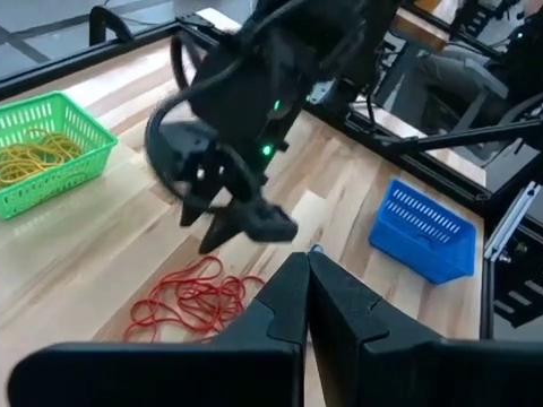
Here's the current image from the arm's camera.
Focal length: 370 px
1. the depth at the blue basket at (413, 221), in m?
0.610 meters
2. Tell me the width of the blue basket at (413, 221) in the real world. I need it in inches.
6.5 inches
